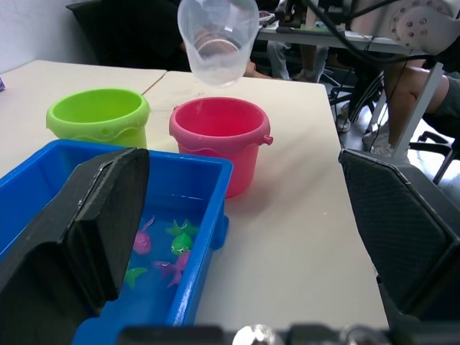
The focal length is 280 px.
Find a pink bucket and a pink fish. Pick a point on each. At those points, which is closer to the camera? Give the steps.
Pink bucket: at (223, 127), depth ≈ 36.1 cm
Pink fish: at (176, 269), depth ≈ 23.6 cm
Depths: 23.6 < 36.1
Closer to the camera: pink fish
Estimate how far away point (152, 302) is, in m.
0.214
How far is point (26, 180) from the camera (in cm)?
25.2
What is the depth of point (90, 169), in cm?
7.0
